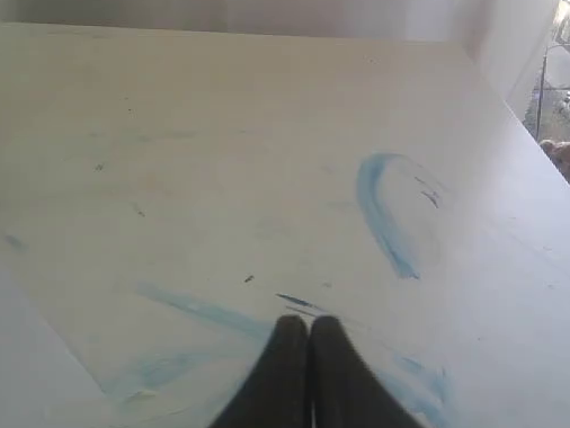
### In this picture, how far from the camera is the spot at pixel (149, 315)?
That's 31.9 centimetres.

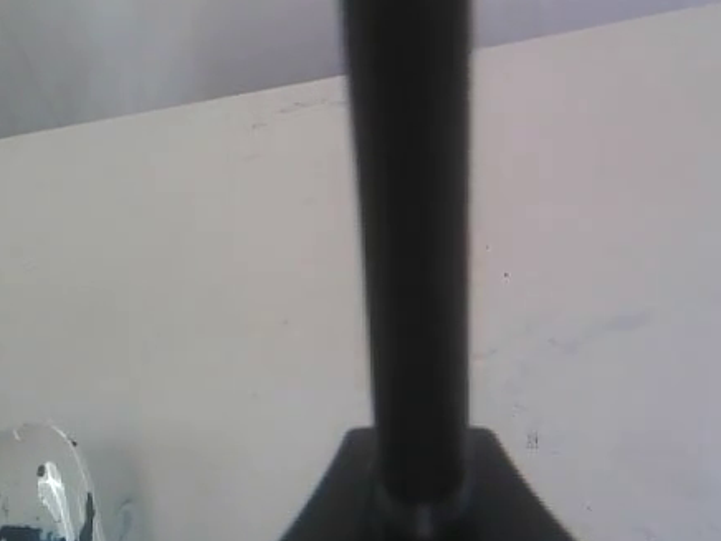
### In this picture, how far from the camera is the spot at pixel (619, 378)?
That's 36.5 centimetres.

